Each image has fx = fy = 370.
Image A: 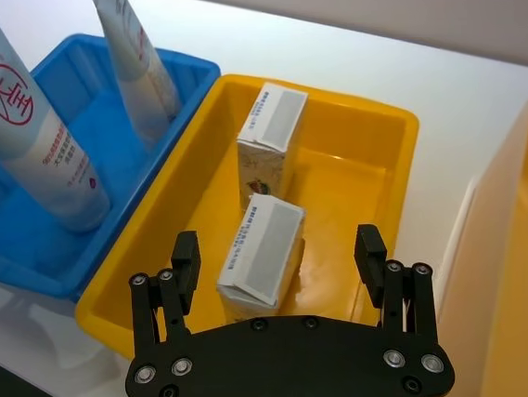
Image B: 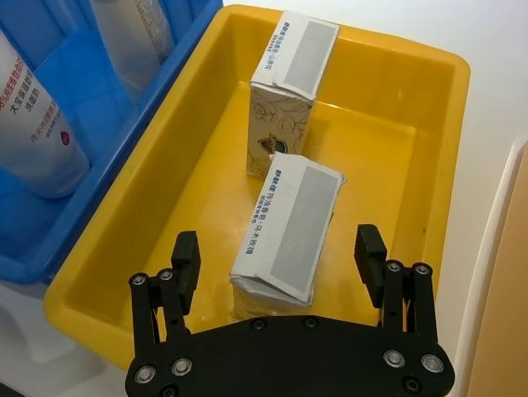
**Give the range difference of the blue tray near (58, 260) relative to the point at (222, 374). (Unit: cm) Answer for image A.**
21.4

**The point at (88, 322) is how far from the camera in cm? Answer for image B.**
17.0

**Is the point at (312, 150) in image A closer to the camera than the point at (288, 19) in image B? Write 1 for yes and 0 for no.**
0

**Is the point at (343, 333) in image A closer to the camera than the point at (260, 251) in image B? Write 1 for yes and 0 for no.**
1

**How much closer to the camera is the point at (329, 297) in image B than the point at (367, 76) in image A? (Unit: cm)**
19.1

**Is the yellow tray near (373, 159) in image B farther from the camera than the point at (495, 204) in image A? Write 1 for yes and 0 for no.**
1

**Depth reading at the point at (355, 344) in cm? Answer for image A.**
11.0

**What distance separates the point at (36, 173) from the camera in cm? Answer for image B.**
24.1

